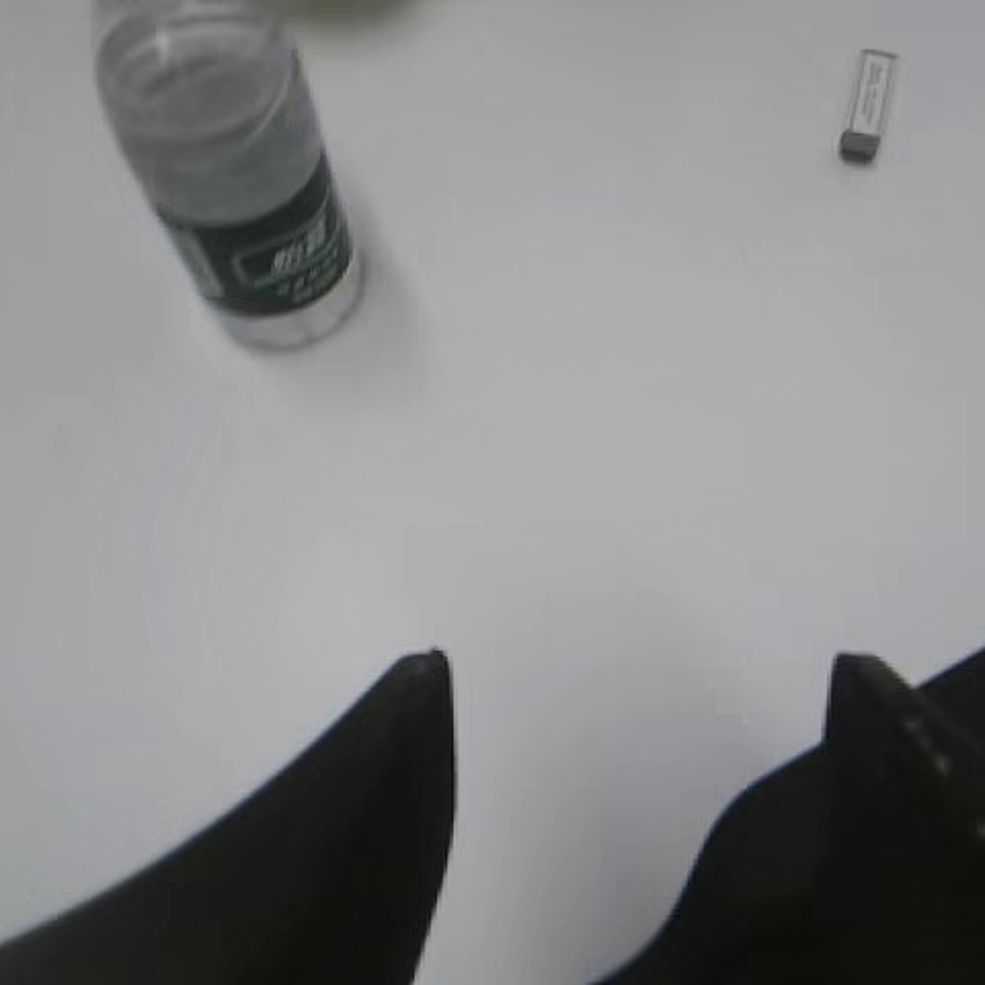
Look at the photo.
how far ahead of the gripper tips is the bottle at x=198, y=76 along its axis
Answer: Something like 19.7 centimetres.
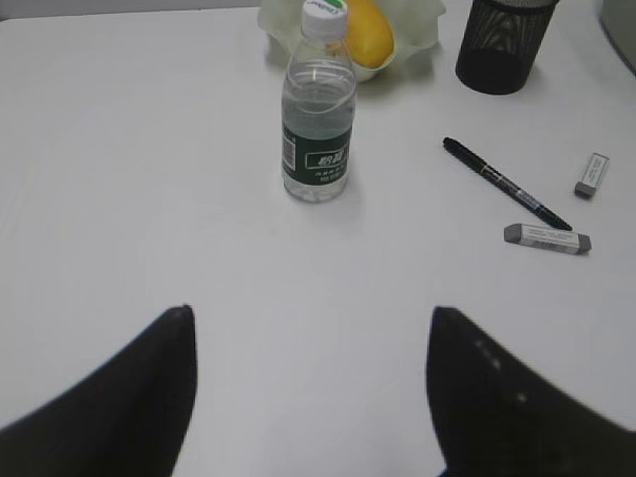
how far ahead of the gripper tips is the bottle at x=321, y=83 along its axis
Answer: Something like 28.2 centimetres.
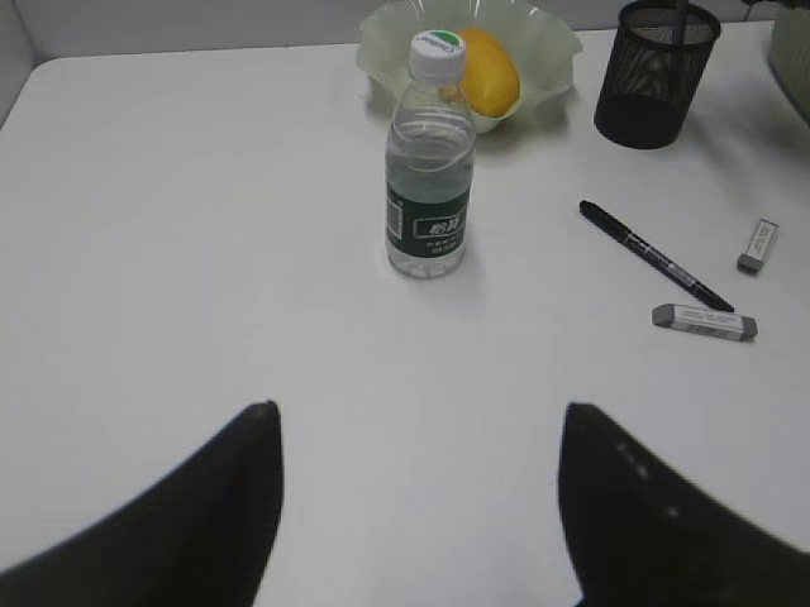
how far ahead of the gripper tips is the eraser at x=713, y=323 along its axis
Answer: Something like 29.0 centimetres.
